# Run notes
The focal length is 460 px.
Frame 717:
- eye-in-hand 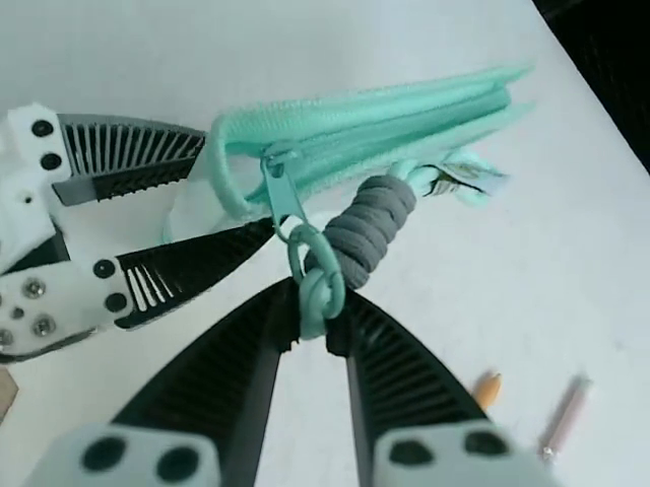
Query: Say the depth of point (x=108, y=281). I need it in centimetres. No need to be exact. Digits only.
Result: 14
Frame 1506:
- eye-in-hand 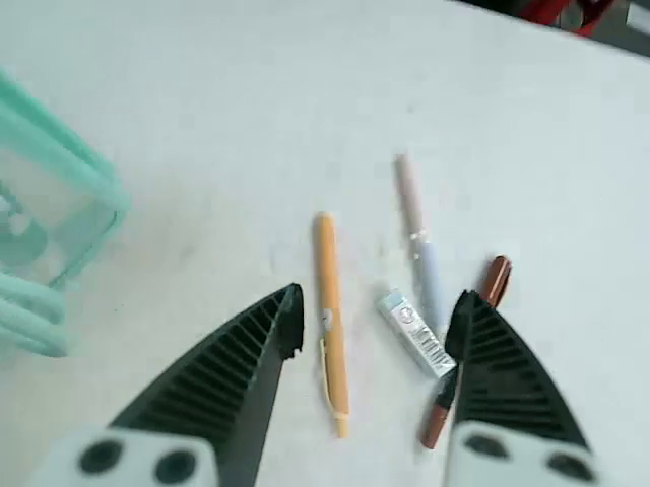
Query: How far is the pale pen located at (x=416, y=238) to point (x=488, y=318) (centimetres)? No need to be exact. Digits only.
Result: 22
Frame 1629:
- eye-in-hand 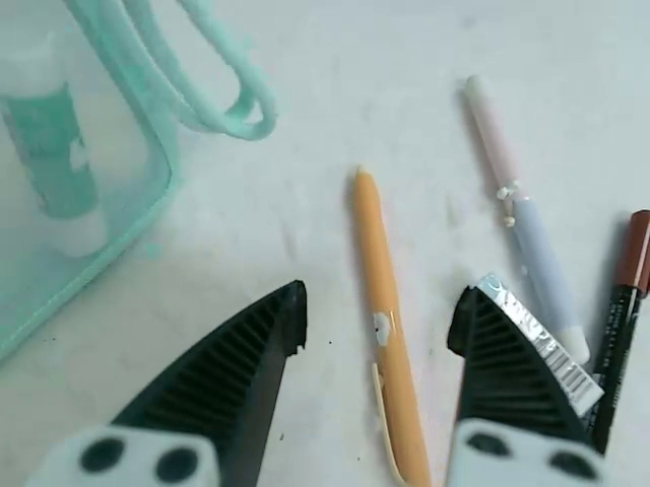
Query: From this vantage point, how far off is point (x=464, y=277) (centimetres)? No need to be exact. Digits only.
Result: 21
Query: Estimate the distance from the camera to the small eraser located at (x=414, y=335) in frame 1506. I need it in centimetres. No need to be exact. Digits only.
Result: 30
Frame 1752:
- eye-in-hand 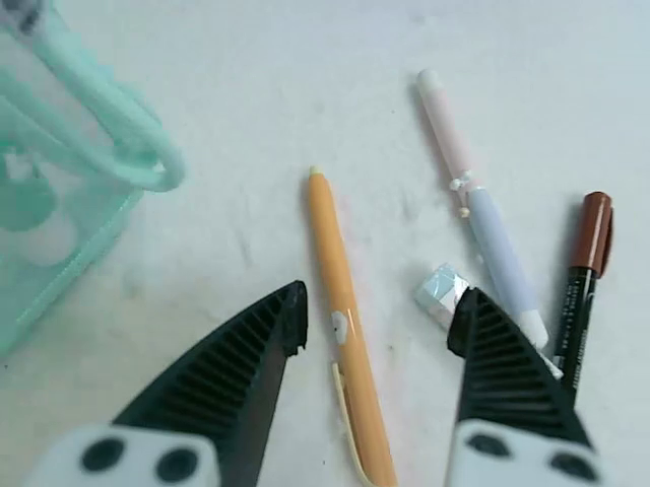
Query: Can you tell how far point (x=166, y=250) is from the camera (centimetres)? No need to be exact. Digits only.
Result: 20
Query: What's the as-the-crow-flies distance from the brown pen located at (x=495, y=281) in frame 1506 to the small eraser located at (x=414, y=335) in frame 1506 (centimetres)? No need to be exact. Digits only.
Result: 8
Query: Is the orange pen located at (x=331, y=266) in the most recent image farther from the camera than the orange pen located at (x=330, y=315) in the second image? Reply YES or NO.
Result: NO
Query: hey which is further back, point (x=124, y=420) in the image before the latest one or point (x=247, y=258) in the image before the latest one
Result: point (x=247, y=258) in the image before the latest one
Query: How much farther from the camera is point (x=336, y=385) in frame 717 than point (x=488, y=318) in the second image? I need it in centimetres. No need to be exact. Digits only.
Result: 21
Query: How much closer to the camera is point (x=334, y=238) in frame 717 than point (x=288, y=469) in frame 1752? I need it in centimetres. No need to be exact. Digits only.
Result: 4
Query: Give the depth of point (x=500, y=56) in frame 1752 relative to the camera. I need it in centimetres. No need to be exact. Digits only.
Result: 26
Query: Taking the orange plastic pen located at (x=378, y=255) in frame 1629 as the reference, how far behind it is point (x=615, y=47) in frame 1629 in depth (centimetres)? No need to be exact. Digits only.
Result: 6
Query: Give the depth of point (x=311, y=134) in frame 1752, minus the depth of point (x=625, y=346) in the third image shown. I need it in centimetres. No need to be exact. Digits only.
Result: 4
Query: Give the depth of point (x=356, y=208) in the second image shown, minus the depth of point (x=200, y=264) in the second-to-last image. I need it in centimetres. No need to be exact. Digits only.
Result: 14
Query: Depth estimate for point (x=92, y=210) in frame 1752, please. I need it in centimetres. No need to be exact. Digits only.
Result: 21
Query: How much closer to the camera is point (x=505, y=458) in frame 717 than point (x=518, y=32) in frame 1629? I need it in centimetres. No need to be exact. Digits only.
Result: 19
